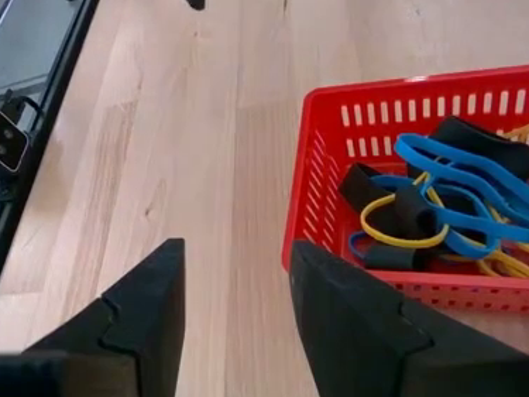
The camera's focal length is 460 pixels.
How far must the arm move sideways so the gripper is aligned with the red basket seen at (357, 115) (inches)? right 3.1 inches
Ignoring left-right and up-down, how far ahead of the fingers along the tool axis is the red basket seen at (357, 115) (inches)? approx. 6.3 inches
